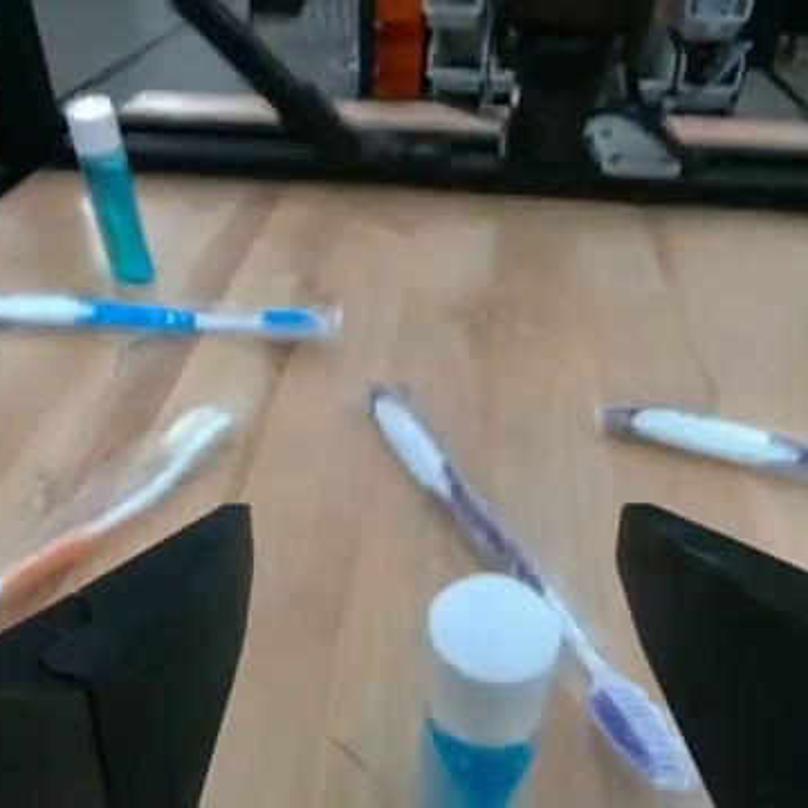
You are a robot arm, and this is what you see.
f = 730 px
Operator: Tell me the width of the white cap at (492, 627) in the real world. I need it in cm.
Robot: about 2.0 cm
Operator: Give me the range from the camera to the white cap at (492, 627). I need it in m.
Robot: about 0.125 m
